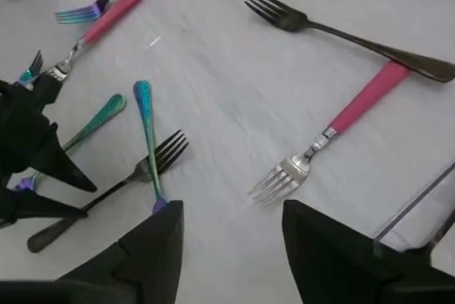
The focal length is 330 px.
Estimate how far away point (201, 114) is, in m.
0.347
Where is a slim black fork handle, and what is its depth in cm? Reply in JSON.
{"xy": [438, 70], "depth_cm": 28.5}
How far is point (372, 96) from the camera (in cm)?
29.7
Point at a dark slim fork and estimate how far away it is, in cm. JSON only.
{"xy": [286, 19], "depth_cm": 34.4}
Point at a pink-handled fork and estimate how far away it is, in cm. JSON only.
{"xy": [284, 178], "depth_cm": 30.4}
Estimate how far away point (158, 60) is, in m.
0.380
